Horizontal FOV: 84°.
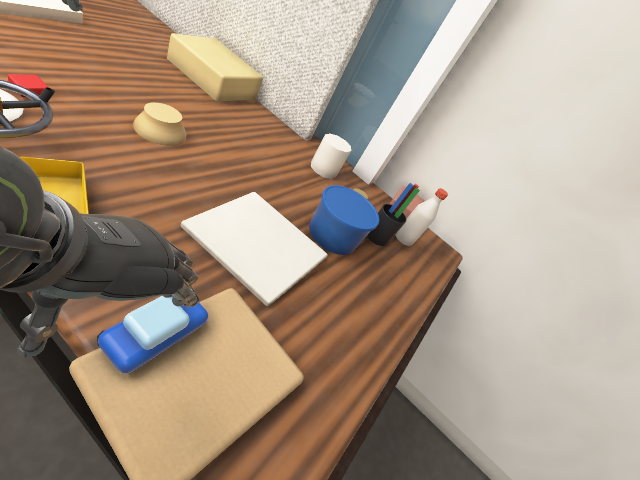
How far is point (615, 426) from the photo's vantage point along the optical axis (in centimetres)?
119.8

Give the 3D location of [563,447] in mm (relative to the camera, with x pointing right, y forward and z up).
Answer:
(914, 1326, -779)

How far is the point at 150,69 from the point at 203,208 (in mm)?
665

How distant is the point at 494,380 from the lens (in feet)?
4.552

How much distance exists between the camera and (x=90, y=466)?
3.332ft

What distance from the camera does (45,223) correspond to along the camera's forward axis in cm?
19.8

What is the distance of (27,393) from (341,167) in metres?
1.196

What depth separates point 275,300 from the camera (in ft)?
2.362

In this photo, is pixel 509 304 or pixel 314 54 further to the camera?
pixel 509 304

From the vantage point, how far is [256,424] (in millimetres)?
546

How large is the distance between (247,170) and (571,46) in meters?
0.928

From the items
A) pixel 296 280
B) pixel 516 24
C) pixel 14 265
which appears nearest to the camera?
pixel 14 265

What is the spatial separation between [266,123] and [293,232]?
57.0 centimetres

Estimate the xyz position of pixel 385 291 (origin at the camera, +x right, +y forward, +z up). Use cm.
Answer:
(16.8, 90.5, -13.2)

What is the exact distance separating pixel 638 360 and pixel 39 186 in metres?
1.508

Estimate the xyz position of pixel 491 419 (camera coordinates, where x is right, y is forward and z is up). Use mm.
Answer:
(707, 1456, -740)

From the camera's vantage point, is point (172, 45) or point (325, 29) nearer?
point (325, 29)

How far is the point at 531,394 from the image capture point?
1.324 m

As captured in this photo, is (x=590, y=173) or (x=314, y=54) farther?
(x=314, y=54)

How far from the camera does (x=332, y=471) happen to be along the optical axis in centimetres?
59.5

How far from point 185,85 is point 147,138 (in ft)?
1.295

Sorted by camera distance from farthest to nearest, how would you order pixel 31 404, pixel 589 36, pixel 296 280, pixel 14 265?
1. pixel 31 404
2. pixel 589 36
3. pixel 296 280
4. pixel 14 265

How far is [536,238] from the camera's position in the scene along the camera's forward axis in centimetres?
113.4
